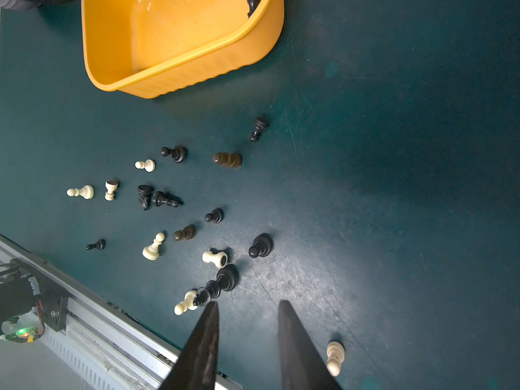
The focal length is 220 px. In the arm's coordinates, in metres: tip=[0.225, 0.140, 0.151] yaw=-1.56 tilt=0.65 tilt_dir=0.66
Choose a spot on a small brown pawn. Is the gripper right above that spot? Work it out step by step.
Small brown pawn: at (225, 159)
Going straight down, the gripper lands at: (300, 249)
Error right in the image ~ -0.073 m
Error up in the image ~ 0.088 m
Image right, in the arm's axes = (cos(yaw), sin(yaw)) = (cos(-1.56), sin(-1.56)) = (0.011, -1.000)
Image up, in the arm's axes = (-sin(yaw), cos(yaw)) = (1.000, 0.011)
Move = error right * image right + error up * image up = -0.073 * (0.011, -1.000) + 0.088 * (1.000, 0.011) = (0.087, 0.074) m
Goal = tip + move = (0.225, 0.140) + (0.087, 0.074) = (0.312, 0.214) m
Length of the move = sqrt(0.087**2 + 0.074**2) = 0.114 m
Lined up (within 0.02 m)? 0.114 >= 0.02, so no
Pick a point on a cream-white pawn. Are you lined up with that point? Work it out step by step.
Cream-white pawn: at (151, 251)
Going straight down, the gripper lands at: (300, 249)
Error right in the image ~ -0.195 m
Error up in the image ~ -0.018 m
Image right, in the arm's axes = (cos(yaw), sin(yaw)) = (cos(-1.56), sin(-1.56)) = (0.011, -1.000)
Image up, in the arm's axes = (-sin(yaw), cos(yaw)) = (1.000, 0.011)
Move = error right * image right + error up * image up = -0.195 * (0.011, -1.000) + (-0.018) * (1.000, 0.011) = (-0.020, 0.195) m
Goal = tip + move = (0.225, 0.140) + (-0.020, 0.195) = (0.205, 0.335) m
Length of the move = sqrt((-0.020)**2 + 0.195**2) = 0.196 m
Lined up (within 0.02 m)? 0.196 >= 0.02, so no
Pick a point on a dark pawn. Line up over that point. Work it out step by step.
Dark pawn: at (177, 153)
Going straight down, the gripper lands at: (300, 249)
Error right in the image ~ -0.153 m
Error up in the image ~ 0.103 m
Image right, in the arm's axes = (cos(yaw), sin(yaw)) = (cos(-1.56), sin(-1.56)) = (0.011, -1.000)
Image up, in the arm's axes = (-sin(yaw), cos(yaw)) = (1.000, 0.011)
Move = error right * image right + error up * image up = -0.153 * (0.011, -1.000) + 0.103 * (1.000, 0.011) = (0.101, 0.154) m
Goal = tip + move = (0.225, 0.140) + (0.101, 0.154) = (0.326, 0.294) m
Length of the move = sqrt(0.101**2 + 0.154**2) = 0.184 m
Lined up to begin with (within 0.02 m)? 0.184 >= 0.02, so no
